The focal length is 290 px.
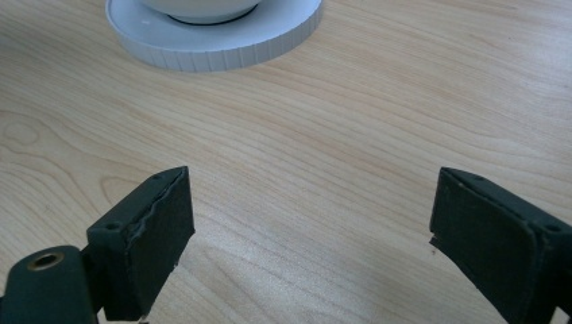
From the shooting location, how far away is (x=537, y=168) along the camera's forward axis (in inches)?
5.79

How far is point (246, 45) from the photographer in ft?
0.616

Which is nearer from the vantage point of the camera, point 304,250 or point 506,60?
point 304,250

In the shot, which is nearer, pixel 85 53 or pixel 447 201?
pixel 447 201

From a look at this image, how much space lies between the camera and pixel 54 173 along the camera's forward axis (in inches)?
5.91

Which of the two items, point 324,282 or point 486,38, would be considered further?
point 486,38

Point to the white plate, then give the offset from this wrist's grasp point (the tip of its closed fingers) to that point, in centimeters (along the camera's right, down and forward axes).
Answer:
(221,41), offset (-5.0, -8.5, 7.9)

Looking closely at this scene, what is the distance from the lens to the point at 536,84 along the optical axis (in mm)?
183

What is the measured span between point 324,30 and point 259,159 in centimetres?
12.7

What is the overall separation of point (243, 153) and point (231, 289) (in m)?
0.068

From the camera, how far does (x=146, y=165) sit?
152 millimetres

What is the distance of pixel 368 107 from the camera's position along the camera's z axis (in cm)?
17.3

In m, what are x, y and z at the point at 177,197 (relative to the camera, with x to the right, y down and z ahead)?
(-0.030, 0.010, 0.081)

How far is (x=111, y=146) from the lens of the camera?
0.160m

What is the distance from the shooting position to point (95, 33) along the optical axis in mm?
224

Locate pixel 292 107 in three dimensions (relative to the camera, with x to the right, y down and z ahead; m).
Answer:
(0.004, -0.032, 0.175)

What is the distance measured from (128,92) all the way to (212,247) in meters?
0.120

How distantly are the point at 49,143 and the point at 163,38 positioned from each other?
0.094 m
